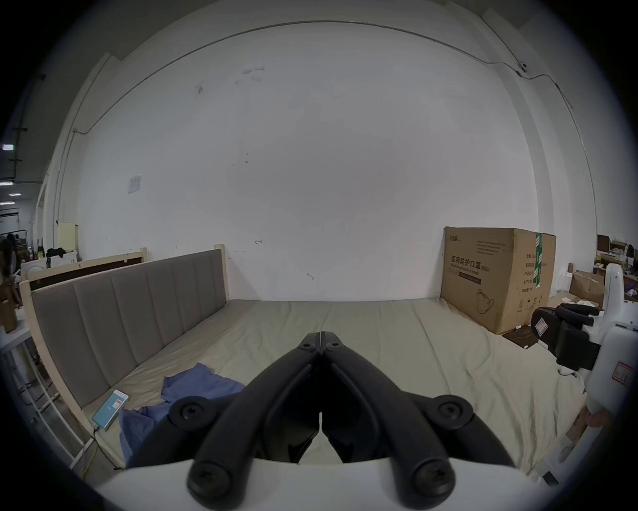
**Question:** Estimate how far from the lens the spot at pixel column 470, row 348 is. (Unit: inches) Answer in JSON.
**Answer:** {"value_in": 21.2}

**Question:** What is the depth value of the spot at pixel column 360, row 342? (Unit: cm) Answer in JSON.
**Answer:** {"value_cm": 70.4}

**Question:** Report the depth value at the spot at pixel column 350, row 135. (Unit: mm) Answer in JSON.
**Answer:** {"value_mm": 1065}

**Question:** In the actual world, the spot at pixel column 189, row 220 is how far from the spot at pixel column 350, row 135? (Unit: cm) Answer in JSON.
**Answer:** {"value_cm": 128.8}

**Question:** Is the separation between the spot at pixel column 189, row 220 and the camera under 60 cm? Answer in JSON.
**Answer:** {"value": false}

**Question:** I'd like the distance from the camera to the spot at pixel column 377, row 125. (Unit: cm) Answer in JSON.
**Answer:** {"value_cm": 104.4}

